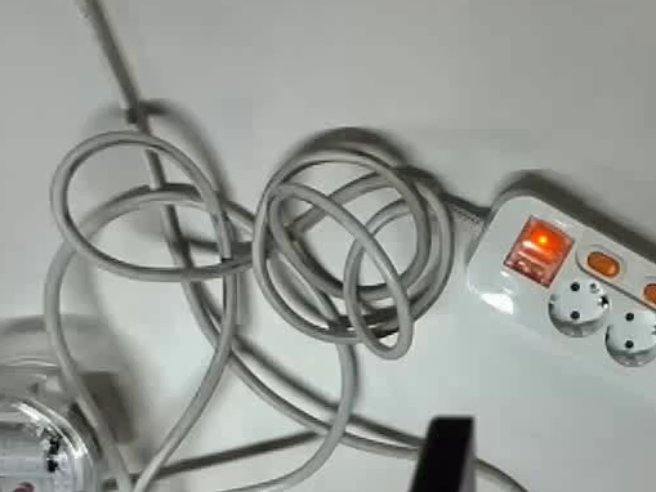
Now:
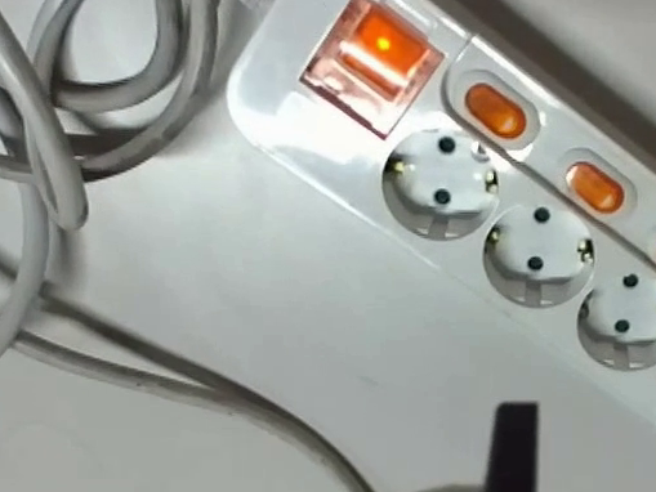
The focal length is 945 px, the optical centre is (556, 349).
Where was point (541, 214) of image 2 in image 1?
[629, 316]
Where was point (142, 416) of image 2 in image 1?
[400, 480]
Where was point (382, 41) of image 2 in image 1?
[542, 238]
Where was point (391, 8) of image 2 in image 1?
[546, 221]
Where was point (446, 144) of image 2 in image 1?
[575, 286]
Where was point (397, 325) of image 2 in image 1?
[549, 396]
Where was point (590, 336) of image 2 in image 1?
out of view
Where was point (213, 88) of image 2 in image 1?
[440, 277]
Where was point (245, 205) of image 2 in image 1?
[458, 339]
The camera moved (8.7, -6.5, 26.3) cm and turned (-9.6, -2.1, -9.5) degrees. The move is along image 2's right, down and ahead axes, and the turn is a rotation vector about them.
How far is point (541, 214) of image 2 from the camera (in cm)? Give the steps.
In image 1: (629, 316)
Lens distortion: small
Corrected for the turn = (629, 316) rotated by (9.6, 2.1, 9.5) degrees = (683, 171)
Disparity in x = 683 - 541 = 142 px
Pixels from centre = 683 - 556 = 127 px
Depth = (focal length * move right - pixels from centre * move ahead) / disparity = (945 * 8.7 - 127 * 26.3) / 142 = (8221.5 - 3340.1) / 142 = 4881.4 / 142 = 34.4 cm
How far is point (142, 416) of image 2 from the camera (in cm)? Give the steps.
In image 1: (400, 480)
Lens distortion: small
Corrected for the turn = (400, 480) rotated by (9.6, 2.1, 9.5) degrees = (430, 297)
Disparity in x = 430 - 142 = 288 px
Pixels from centre = 430 - 556 = -126 px
Depth = (focal length * move right - pixels from centre * move ahead) / disparity = (945 * 8.7 - (-126) * 26.3) / 288 = (8221.5 - (-3313.8)) / 288 = 11535.3 / 288 = 40.1 cm
